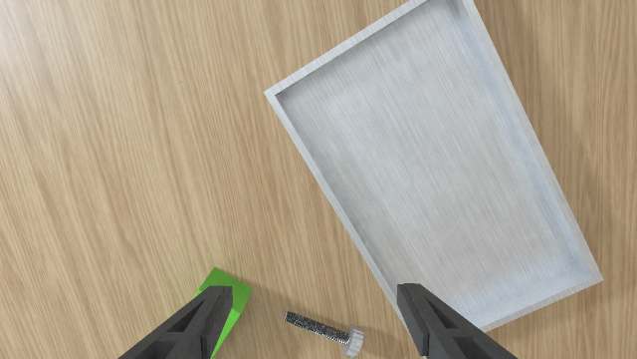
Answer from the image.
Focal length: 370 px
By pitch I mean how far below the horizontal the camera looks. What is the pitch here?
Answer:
about 76°
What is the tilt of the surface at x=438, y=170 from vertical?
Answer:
about 90°
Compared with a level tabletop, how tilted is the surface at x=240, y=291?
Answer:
about 90°
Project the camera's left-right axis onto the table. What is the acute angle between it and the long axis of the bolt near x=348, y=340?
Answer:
about 21°
